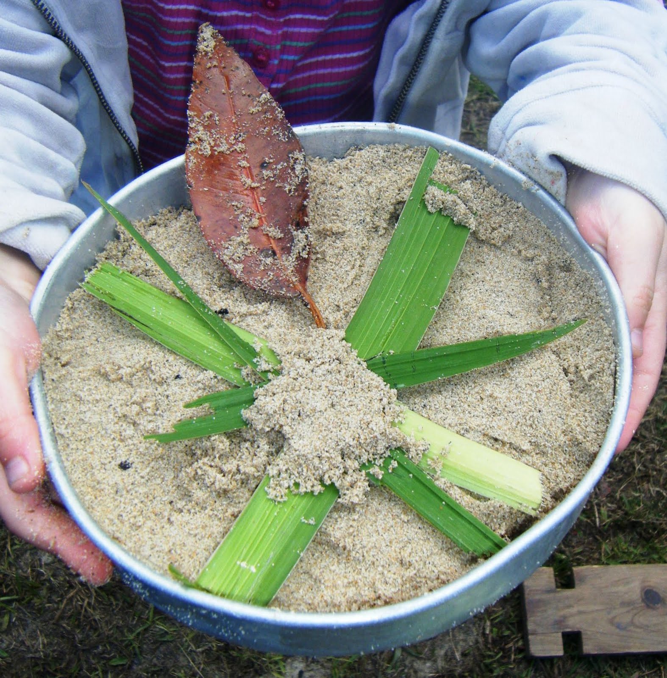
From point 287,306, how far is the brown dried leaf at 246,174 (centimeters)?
6.3 centimeters
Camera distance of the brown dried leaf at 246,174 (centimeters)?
41.8 centimeters
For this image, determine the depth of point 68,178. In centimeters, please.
46.1 centimeters
